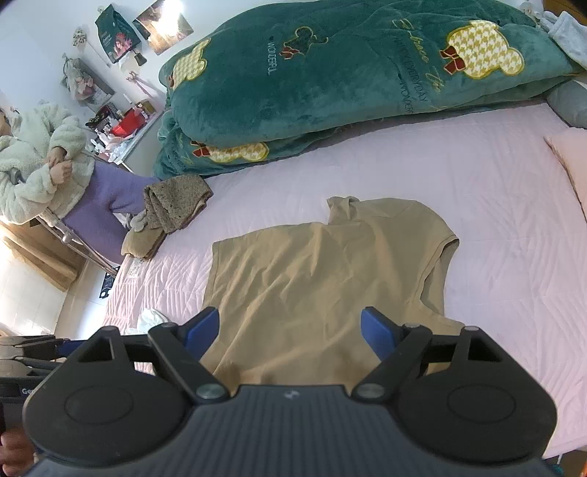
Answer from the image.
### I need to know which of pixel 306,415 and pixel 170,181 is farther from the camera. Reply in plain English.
It would be pixel 170,181.

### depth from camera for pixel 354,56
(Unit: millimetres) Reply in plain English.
That's 558 millimeters.

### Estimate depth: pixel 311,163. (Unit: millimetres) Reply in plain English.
It's roughly 769 millimeters from the lens.

